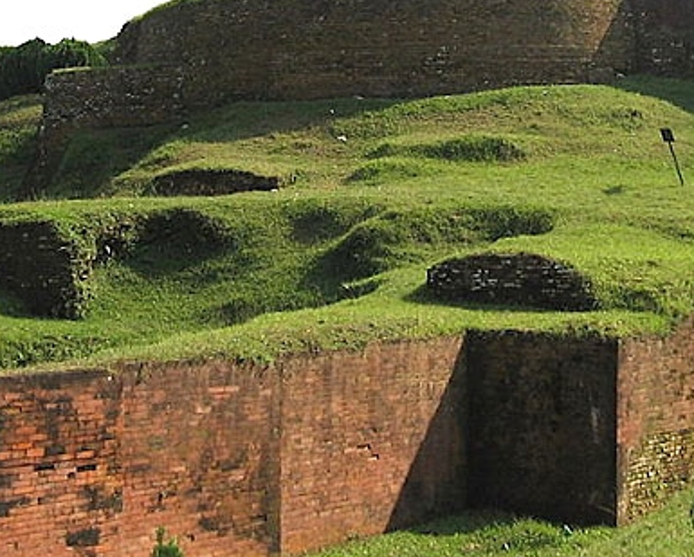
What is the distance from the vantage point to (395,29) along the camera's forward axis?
2062cm

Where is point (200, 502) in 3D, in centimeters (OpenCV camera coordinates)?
(-87, 133, 799)

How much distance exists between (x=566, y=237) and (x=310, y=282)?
2554 mm

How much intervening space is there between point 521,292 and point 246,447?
3275 mm

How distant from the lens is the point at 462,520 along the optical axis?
9491 millimetres

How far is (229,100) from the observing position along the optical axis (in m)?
20.9

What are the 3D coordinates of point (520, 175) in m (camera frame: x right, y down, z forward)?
(2.08, -1.24, 16.50)

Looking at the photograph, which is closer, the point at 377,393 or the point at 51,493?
the point at 51,493

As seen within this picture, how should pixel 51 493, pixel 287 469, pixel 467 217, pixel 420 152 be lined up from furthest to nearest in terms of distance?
pixel 420 152 → pixel 467 217 → pixel 287 469 → pixel 51 493

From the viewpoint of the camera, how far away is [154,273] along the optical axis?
1398cm

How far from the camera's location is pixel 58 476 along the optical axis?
7228mm

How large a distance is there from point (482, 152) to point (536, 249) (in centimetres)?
638

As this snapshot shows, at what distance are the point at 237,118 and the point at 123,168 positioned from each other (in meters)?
1.89

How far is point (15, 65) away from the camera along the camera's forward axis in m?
29.4

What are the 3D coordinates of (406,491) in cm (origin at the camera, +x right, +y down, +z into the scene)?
(41, 147, 935)

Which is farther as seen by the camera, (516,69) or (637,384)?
(516,69)

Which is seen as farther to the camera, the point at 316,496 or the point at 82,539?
the point at 316,496

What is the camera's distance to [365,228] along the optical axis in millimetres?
13774

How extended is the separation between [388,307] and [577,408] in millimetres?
1826

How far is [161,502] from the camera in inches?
306

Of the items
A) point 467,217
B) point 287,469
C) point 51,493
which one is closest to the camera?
point 51,493

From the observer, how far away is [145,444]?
7.68m

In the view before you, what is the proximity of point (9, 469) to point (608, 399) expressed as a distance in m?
4.20
